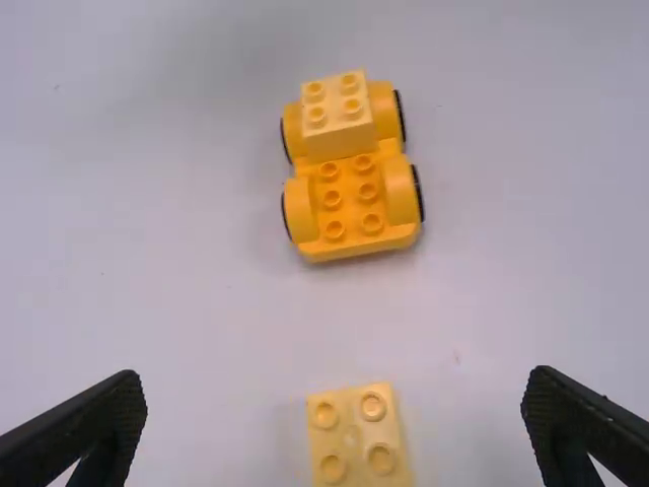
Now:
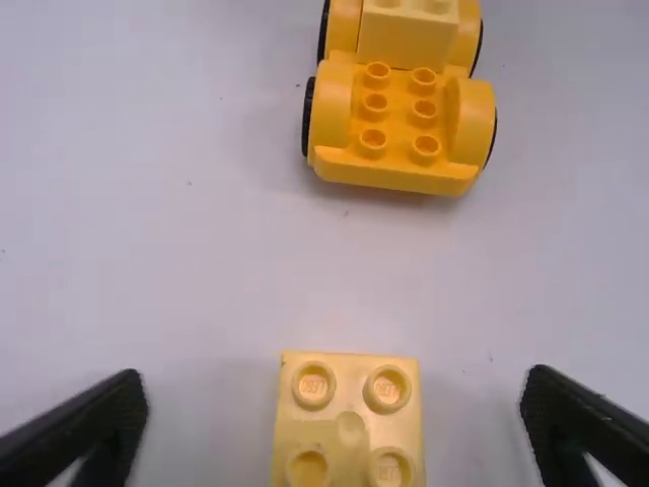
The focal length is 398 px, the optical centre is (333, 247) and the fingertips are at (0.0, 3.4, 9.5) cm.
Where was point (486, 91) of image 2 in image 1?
[403, 164]
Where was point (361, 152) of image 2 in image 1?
[329, 240]
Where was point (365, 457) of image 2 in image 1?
[364, 451]
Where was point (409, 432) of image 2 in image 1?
[390, 431]
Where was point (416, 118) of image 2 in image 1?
[361, 199]
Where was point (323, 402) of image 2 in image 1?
[333, 423]
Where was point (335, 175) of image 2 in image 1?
[317, 258]
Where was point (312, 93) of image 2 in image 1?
[285, 207]
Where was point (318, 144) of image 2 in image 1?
[299, 242]
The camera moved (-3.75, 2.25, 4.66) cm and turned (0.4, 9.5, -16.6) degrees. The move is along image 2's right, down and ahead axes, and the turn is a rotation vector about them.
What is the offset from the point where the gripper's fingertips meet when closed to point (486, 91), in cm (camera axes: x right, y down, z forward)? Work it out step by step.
Same point in image 1: (403, 164)
Lens distortion: small
Corrected for the turn = (403, 164) rotated by (-0.4, -9.5, 16.6) degrees = (357, 182)
Disparity in x = 357 − 486 = -129 px
Pixels from centre = 357 − 333 = 24 px
Depth = (focal length × move right − pixels from centre × move ahead) / disparity = (398 × (-3.75) − 24 × 4.66) / (-129) = (-1492.5 − 111.84) / (-129) = -1604.34 / (-129) = 12.4 cm
Right of the camera = (x − centre x) × depth / focal length = (486 − 333) × 12.4 / 398 = 4.8 cm
Down from the camera = (y − centre y) × depth / focal length = (91 − 247) × 12.4 / 398 = -4.9 cm
Offset = (right, down, depth) − fingertips = (4.8, -4.9, 12.4) − (0.0, 3.4, 9.5) = (4.8, -8.3, 2.9) cm
Between the fingers? no
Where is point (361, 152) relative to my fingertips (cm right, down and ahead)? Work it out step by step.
Same point in image 1: (329, 240)
Lens distortion: small
Corrected for the turn = (329, 240) rotated by (-0.4, -9.5, 16.6) degrees = (265, 232)
Disparity in x = 265 − 361 = -96 px
Pixels from centre = 265 − 333 = -68 px
Depth = (focal length × move right − pixels from centre × move ahead) / disparity = (398 × (-3.75) − (-68) × 4.66) / (-96) = (-1492.5 − (-316.88)) / (-96) = -1175.62 / (-96) = 12.2 cm
Right of the camera = (x − centre x) × depth / focal length = (361 − 333) × 12.2 / 398 = 0.9 cm
Down from the camera = (y − centre y) × depth / focal length = (152 − 247) × 12.2 / 398 = -2.9 cm
Offset = (right, down, depth) − fingertips = (0.9, -2.9, 12.2) − (0.0, 3.4, 9.5) = (0.9, -6.3, 2.7) cm
Between the fingers? no
